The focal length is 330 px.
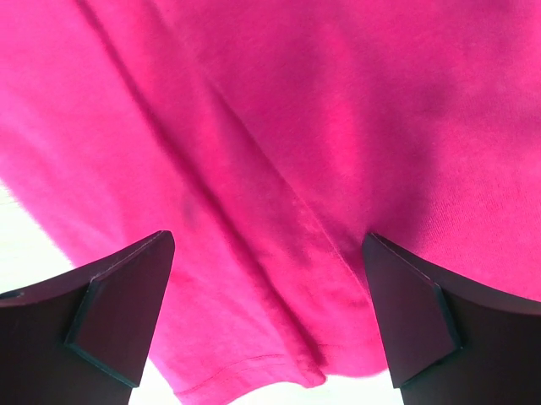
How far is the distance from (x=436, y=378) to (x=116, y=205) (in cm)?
15.4

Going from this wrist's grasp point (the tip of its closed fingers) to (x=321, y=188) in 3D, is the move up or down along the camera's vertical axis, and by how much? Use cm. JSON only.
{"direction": "up", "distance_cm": 2.4}

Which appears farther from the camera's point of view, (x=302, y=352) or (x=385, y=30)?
(x=302, y=352)

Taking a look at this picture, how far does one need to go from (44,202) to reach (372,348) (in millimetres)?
189

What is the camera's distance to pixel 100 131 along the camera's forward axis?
155 millimetres

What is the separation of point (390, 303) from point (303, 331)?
75mm

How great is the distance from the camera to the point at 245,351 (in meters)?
0.20

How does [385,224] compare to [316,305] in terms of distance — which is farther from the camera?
[316,305]

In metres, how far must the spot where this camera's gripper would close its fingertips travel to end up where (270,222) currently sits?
0.01

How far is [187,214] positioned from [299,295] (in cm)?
6.9

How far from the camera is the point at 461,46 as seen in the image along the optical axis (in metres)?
0.11

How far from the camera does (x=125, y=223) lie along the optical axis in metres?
0.17

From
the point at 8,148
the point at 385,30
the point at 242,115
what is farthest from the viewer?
the point at 8,148

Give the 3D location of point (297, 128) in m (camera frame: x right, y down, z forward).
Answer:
(0.010, -0.029, 0.131)

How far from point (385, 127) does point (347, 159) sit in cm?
1.9

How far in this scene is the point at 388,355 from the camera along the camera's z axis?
11.7 cm

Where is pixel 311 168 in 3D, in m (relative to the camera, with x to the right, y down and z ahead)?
(0.016, -0.014, 0.136)

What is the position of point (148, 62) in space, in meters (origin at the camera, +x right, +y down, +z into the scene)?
(-0.051, -0.058, 0.136)

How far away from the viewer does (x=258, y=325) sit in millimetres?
185

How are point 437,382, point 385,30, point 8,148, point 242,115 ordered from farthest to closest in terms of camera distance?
point 8,148, point 242,115, point 385,30, point 437,382

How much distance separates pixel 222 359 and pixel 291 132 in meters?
0.15

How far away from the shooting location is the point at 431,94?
11.6 centimetres

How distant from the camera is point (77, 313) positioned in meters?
0.08

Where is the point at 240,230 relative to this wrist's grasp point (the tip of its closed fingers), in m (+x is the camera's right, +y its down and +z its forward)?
(-0.012, -0.004, 0.010)

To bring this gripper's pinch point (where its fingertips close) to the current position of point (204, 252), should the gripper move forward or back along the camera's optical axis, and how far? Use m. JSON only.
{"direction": "forward", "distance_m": 0.019}

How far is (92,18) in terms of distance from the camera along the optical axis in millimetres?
131
